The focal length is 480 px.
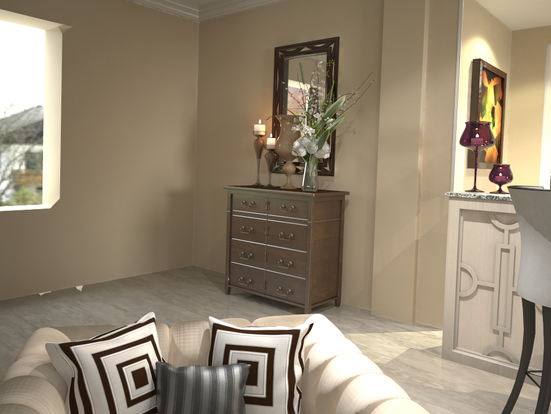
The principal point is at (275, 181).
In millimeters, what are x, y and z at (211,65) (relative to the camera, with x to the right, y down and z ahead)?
(-581, -1046, 4306)

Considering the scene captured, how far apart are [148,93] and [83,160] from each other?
0.81m

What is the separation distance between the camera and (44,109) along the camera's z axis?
3.66 m

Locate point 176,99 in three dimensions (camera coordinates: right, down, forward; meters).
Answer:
(-0.88, -0.73, 4.26)

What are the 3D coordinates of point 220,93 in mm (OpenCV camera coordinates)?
(-490, -779, 4233)

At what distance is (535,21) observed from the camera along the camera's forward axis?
11.2 ft

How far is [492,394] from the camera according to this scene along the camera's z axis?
211cm

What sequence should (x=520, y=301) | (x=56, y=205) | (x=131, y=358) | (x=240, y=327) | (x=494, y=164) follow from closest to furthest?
(x=131, y=358)
(x=240, y=327)
(x=520, y=301)
(x=494, y=164)
(x=56, y=205)

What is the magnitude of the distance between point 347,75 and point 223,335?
8.32 ft

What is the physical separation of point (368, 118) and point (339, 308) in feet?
4.34

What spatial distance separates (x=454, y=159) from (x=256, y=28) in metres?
1.98

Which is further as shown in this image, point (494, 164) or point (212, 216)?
point (212, 216)

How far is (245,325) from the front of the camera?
1.32 m

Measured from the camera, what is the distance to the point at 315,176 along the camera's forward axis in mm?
3139

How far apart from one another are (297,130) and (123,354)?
2.34 meters

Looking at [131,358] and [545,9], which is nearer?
[131,358]

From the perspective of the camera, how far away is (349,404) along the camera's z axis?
974 mm

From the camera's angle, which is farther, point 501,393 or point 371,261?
point 371,261

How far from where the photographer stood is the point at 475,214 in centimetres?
241

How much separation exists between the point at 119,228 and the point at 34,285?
75 cm

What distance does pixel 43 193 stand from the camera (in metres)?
3.68

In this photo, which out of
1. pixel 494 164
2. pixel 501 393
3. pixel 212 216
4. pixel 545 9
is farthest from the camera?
pixel 212 216

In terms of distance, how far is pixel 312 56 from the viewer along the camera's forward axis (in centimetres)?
357
